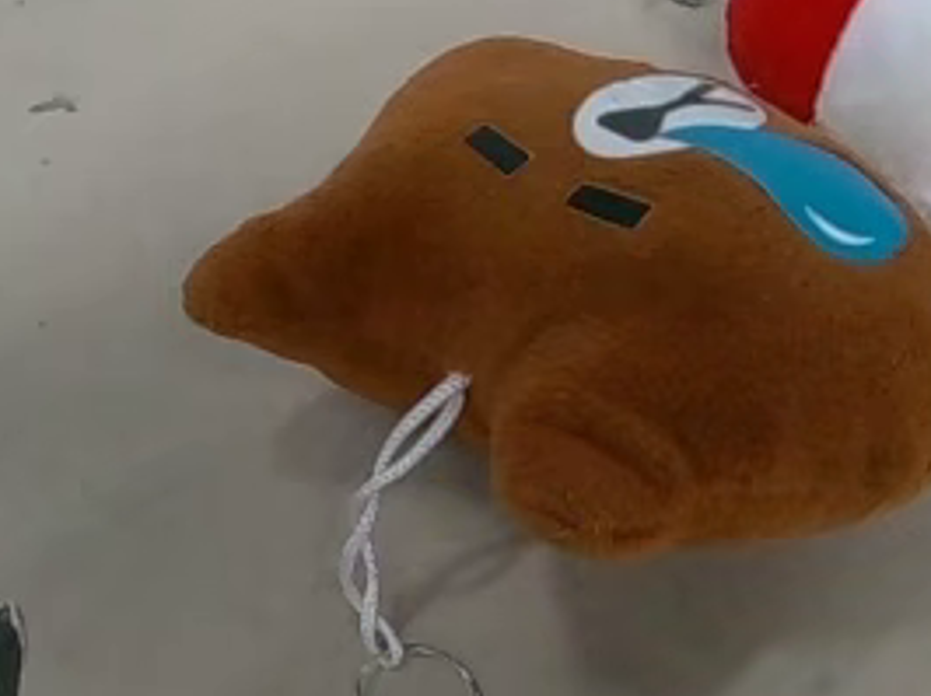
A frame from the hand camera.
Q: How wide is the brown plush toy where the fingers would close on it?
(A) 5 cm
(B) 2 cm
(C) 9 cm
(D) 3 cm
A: C
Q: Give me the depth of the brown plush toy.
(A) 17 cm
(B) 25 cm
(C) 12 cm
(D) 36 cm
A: A
